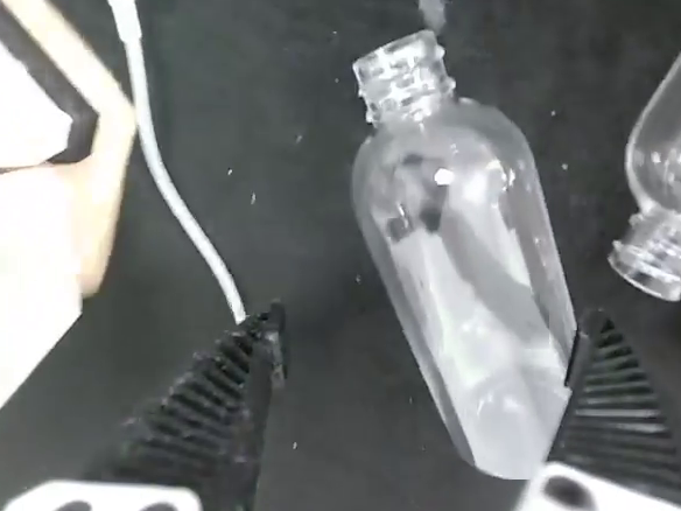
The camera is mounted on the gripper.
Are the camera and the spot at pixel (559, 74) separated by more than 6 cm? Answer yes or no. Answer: yes
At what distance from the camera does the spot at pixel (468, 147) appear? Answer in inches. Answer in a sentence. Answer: The z-distance from the camera to the spot at pixel (468, 147) is 5.3 in.
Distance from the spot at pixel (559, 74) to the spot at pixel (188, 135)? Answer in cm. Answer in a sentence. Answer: The segment joining the spot at pixel (188, 135) and the spot at pixel (559, 74) has a length of 9.9 cm.
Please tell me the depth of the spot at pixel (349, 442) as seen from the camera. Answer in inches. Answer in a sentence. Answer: The spot at pixel (349, 442) lies at roughly 7.9 in from the camera.
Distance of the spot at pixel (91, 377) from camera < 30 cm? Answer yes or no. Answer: yes
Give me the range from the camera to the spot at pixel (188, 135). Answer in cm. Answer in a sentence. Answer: From the viewpoint of this photo, the spot at pixel (188, 135) is 14.5 cm away.
